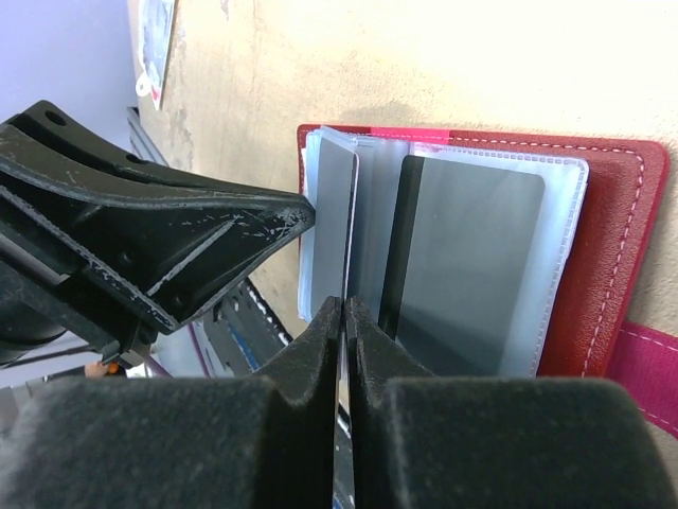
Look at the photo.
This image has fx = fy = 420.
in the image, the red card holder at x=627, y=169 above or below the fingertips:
Above.
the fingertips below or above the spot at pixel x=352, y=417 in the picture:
Above.
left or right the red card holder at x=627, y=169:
Right.
